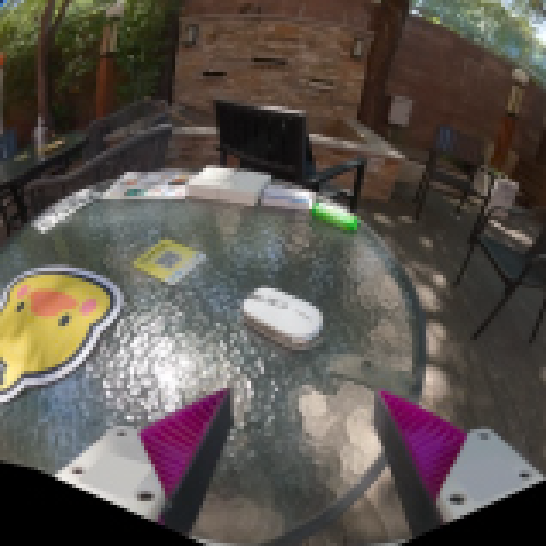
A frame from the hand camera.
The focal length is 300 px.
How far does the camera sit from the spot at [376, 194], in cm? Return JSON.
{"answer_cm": 252.0}
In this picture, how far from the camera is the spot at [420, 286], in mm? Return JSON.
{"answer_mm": 1631}
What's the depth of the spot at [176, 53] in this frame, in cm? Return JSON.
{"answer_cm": 313.6}
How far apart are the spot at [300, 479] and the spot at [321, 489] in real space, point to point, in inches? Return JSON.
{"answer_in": 0.8}
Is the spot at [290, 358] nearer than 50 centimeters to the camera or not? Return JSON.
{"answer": true}
